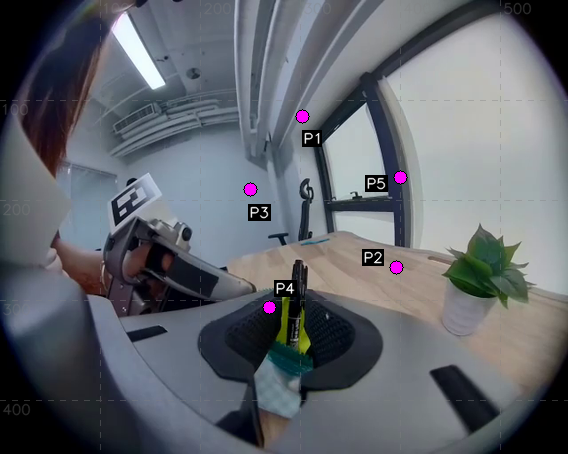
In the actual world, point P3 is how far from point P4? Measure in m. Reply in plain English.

Measured in 3D, the distance from point P3 to point P4 is 2.420m.

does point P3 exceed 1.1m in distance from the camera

yes

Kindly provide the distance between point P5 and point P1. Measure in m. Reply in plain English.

Between point P5 and point P1, the distance is 0.990m.

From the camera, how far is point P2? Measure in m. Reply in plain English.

The camera's distance to point P2 comes out to 0.353m.

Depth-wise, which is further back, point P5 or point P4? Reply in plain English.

From the camera's viewpoint, the farther of point P5 and point P4 is point P5.

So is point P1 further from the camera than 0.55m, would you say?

yes

